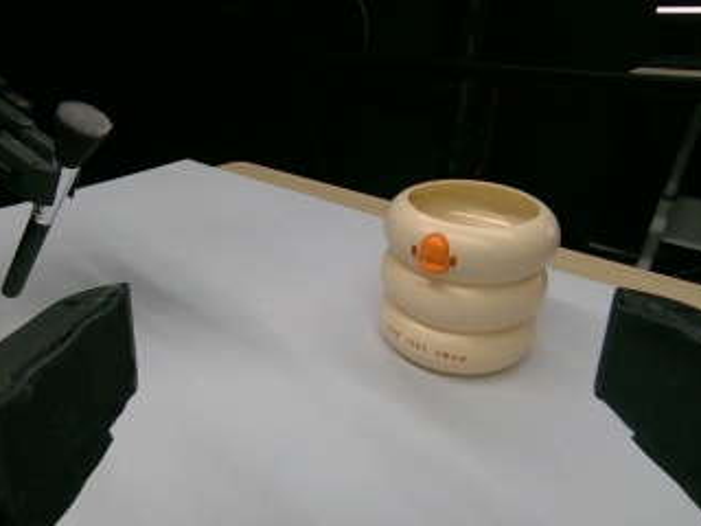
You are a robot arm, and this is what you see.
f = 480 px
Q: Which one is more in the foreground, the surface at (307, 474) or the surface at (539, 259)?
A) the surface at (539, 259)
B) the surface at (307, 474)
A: B
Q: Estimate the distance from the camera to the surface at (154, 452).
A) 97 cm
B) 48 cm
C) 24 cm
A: C
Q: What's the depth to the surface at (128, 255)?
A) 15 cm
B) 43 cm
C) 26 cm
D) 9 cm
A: B
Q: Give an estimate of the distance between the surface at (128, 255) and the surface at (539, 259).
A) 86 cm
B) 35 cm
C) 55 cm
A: B
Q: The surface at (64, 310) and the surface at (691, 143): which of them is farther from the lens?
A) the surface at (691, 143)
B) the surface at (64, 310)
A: A
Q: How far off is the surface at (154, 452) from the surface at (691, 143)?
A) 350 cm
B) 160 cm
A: B
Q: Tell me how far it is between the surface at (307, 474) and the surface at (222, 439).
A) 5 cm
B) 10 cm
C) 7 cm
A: A
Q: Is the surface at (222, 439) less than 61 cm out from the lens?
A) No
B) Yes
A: B
